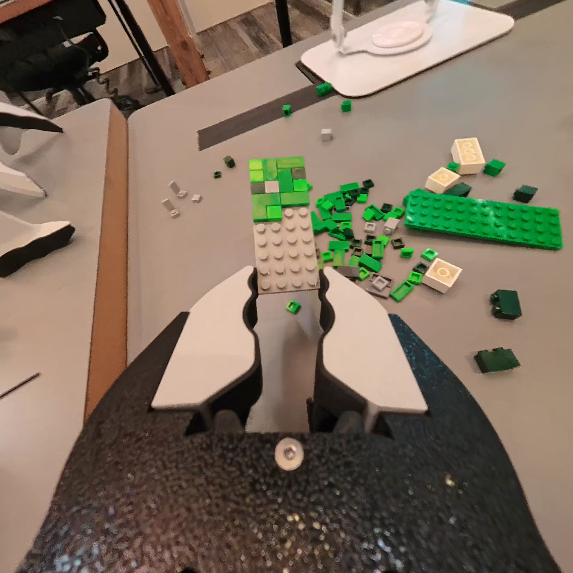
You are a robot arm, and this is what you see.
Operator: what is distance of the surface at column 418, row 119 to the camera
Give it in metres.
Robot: ~0.247 m
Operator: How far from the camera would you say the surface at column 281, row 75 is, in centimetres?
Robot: ~35.1 cm
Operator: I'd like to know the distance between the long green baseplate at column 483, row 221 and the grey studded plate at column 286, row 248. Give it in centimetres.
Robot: ~14.6 cm
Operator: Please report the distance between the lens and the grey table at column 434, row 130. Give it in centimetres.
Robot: ~23.5 cm
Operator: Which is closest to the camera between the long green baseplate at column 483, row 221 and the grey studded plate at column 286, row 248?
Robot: the grey studded plate
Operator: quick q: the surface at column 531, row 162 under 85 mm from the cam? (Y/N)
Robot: N
